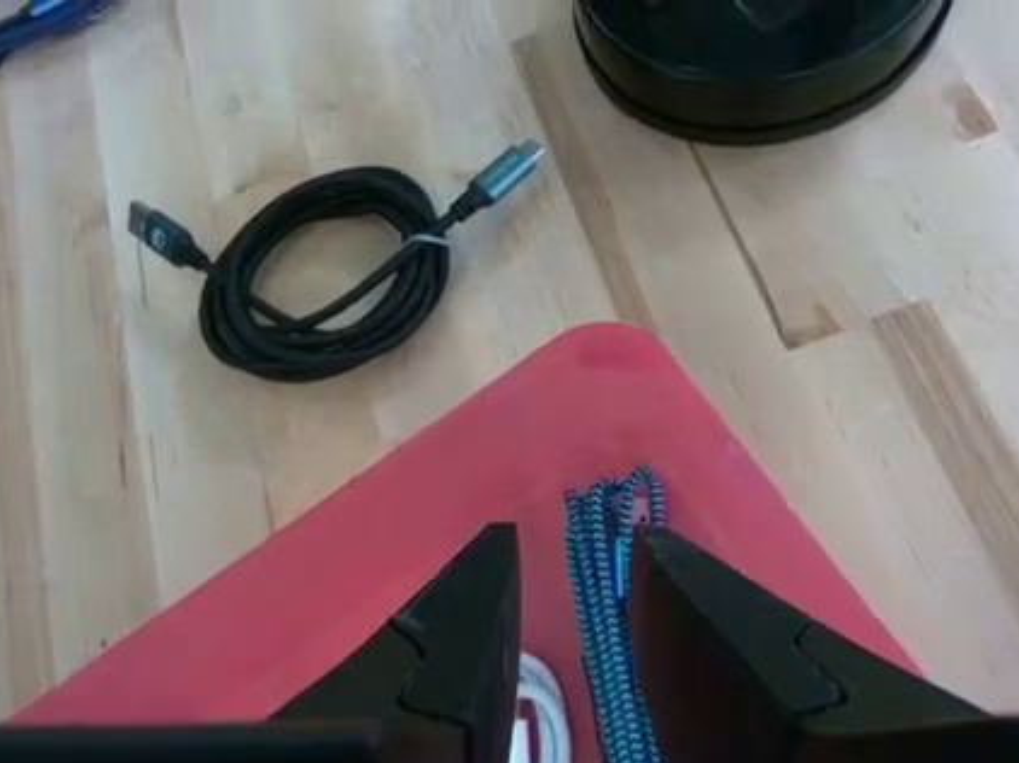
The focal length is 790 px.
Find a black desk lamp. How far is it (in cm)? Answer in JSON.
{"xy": [735, 71], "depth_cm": 24.5}
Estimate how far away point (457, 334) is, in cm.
27.0
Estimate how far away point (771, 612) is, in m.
0.079
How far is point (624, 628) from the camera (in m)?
0.217
